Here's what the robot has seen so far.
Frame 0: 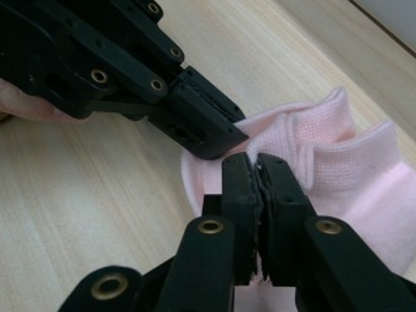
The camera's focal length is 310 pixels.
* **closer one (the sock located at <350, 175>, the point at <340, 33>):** sock located at <350, 175>
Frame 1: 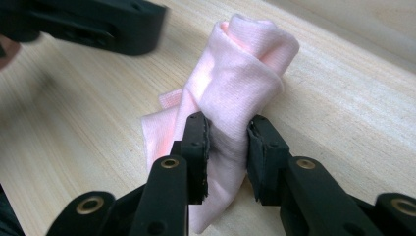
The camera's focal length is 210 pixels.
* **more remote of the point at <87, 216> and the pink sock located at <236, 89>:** pink sock located at <236, 89>
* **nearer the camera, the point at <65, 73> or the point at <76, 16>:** point at <76, 16>
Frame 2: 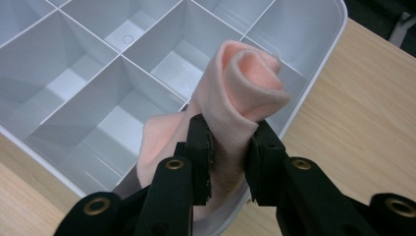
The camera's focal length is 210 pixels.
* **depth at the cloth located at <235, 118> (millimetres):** 80
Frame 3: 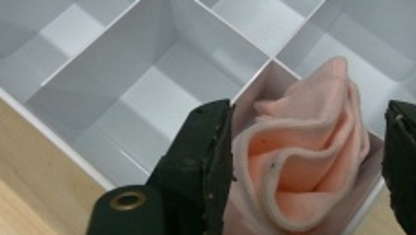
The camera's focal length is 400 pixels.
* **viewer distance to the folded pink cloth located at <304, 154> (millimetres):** 133
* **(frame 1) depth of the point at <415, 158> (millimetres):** 92
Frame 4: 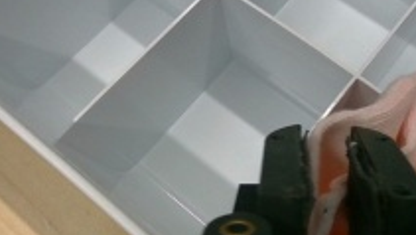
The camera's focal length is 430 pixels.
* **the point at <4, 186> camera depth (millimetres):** 204
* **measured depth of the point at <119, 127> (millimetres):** 173
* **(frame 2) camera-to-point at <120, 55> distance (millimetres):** 157
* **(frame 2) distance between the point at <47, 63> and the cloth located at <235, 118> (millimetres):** 187
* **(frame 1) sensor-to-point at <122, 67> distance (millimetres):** 158
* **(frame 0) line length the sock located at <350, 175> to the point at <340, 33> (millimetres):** 114
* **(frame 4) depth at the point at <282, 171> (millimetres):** 80
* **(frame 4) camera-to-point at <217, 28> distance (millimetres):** 181
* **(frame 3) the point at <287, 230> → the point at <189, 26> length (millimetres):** 118
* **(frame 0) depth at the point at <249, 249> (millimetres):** 78
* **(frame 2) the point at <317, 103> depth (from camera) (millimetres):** 236
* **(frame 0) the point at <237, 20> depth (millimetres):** 193
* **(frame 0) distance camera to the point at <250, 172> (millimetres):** 100
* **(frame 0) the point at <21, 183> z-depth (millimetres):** 155
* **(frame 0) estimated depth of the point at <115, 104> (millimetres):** 114
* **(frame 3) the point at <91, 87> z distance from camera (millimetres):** 202
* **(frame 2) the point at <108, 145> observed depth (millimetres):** 185
